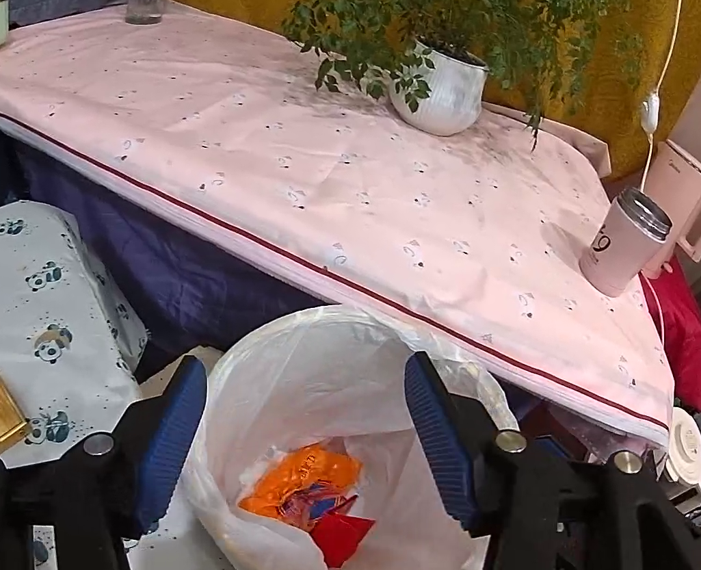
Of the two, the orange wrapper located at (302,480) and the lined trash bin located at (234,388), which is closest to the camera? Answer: The lined trash bin
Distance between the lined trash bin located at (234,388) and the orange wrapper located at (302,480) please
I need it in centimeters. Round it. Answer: 21 centimeters
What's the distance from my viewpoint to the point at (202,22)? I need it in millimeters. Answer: 851 millimeters
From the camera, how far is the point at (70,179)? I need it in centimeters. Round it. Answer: 59 centimeters
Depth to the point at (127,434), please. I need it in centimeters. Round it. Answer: 8 centimeters
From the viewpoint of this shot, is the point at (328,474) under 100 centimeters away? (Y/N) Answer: Y
